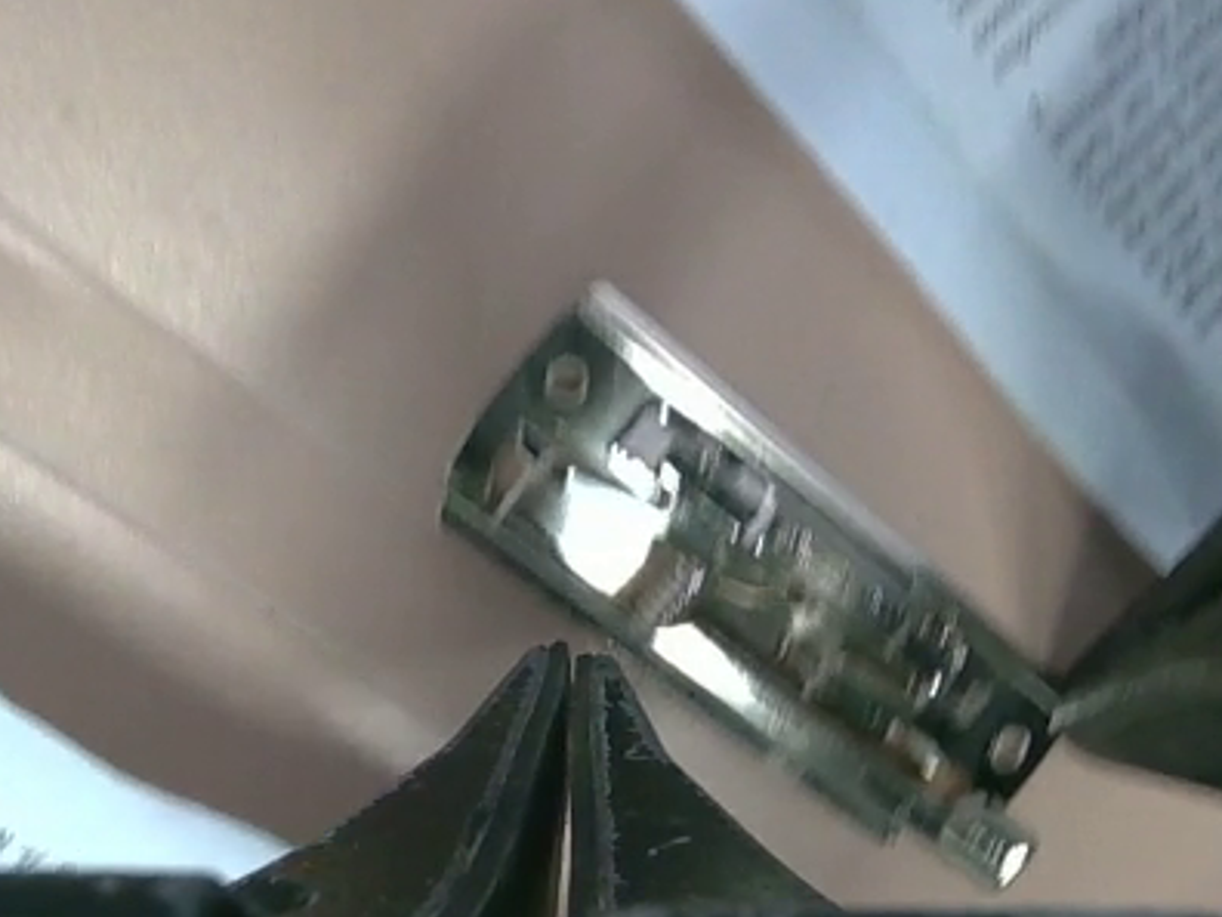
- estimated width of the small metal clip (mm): 35
